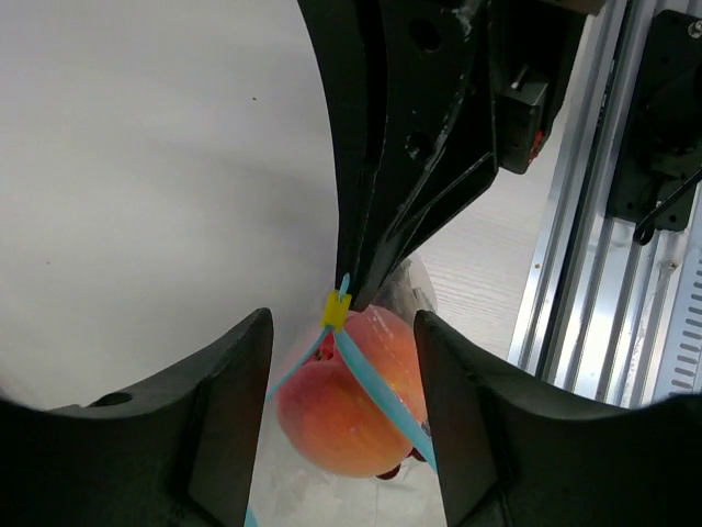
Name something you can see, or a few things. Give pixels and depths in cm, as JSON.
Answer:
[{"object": "zipper", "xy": [377, 385], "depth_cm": 16.0}, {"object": "peach", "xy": [328, 412], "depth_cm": 17.0}]

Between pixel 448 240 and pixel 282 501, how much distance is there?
0.860ft

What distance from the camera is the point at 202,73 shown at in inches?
14.87

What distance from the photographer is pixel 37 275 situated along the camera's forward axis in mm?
361

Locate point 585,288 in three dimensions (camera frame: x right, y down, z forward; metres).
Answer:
(0.208, 0.018, 0.379)

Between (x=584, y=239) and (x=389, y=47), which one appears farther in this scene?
(x=584, y=239)

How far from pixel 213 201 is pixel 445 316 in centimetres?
22.5

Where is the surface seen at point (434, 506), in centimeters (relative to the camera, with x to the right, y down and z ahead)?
(7.0, 20.3, 36.0)

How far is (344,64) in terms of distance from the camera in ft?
0.361

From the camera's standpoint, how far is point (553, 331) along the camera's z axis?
38.0 cm

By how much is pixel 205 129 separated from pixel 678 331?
1.496 feet

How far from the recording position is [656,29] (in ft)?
1.267

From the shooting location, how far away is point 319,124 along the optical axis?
37.9cm

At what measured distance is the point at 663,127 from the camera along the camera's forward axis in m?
0.364

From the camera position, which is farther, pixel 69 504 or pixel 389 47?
pixel 389 47

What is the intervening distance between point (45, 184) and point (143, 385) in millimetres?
374

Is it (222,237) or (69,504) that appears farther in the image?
(222,237)

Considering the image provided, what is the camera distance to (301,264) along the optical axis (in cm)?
37.0
